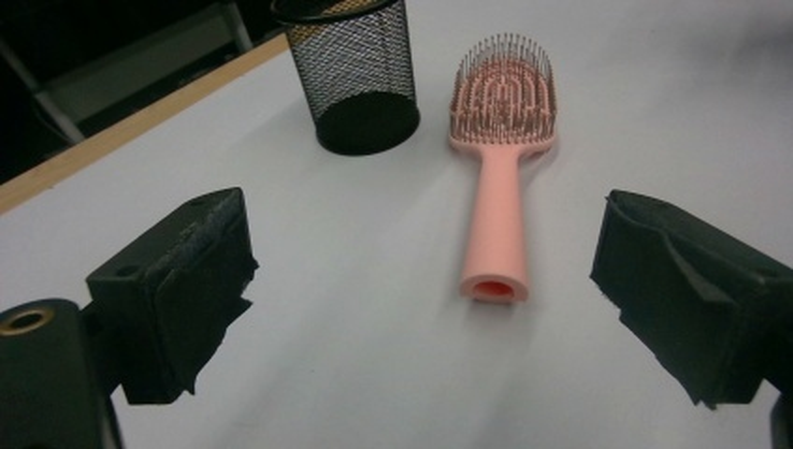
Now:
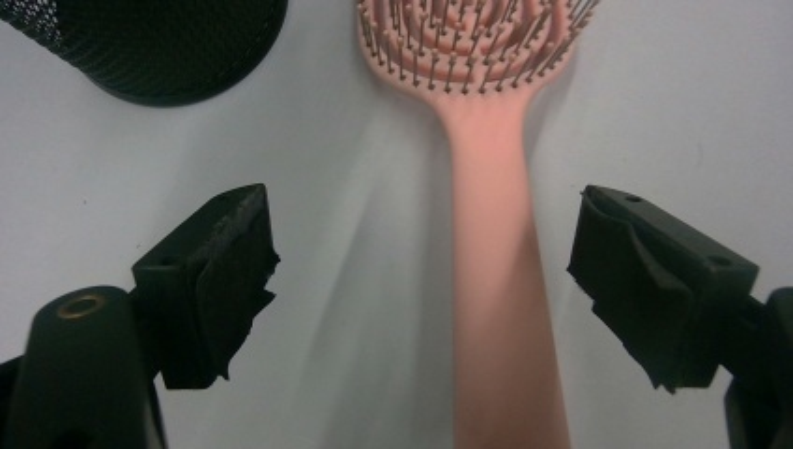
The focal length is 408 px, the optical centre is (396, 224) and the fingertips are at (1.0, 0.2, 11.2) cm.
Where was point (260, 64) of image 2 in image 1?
[397, 146]
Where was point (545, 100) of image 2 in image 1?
[538, 166]
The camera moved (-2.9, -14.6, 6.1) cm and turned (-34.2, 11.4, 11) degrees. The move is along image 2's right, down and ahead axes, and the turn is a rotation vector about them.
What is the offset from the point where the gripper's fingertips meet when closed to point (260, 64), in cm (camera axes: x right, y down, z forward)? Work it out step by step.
In image 1: (397, 146)
Lens distortion: small
With the camera's turn undone = (397, 146) rotated by (34.2, -11.4, -11) degrees = (244, -179)
Shift in y = -179 - 64 = -243 px
Pixels from centre = -179 - 224 = -403 px
Depth = (focal length · move down - pixels from centre · move ahead) / shift = (408 · (-14.6) - (-403) · 6.1) / (-243) = (-5956.8 - (-2458.3)) / (-243) = -3498.5 / (-243) = 14.4 cm
Right of the camera = (x - centre x) · depth / focal length = (260 - 396) · 14.4 / 408 = -4.8 cm
Down from the camera = (y - centre y) · depth / focal length = (64 - 224) · 14.4 / 408 = -5.6 cm
Offset = (right, down, depth) - fingertips = (-4.8, -5.6, 14.4) - (1.0, 0.2, 11.2) = (-5.8, -5.8, 3.2) cm
Between the fingers? no
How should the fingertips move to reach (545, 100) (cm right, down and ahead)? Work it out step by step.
In image 1: (538, 166)
Lens distortion: small
With the camera's turn undone = (538, 166) rotated by (34.2, -11.4, -11) degrees = (437, -163)
Shift in y = -163 - 100 = -263 px
Pixels from centre = -163 - 224 = -387 px
Depth = (focal length · move down - pixels from centre · move ahead) / shift = (408 · (-14.6) - (-387) · 6.1) / (-263) = (-5956.8 - (-2360.7)) / (-263) = -3596.1 / (-263) = 13.7 cm
Right of the camera = (x - centre x) · depth / focal length = (545 - 396) · 13.7 / 408 = 5.0 cm
Down from the camera = (y - centre y) · depth / focal length = (100 - 224) · 13.7 / 408 = -4.2 cm
Offset = (right, down, depth) - fingertips = (5.0, -4.2, 13.7) - (1.0, 0.2, 11.2) = (4.0, -4.4, 2.5) cm
Between the fingers? no
